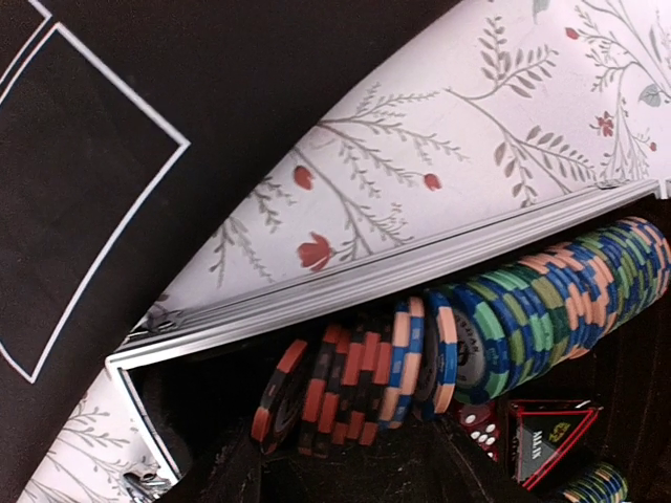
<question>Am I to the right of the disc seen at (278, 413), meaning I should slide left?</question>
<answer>yep</answer>
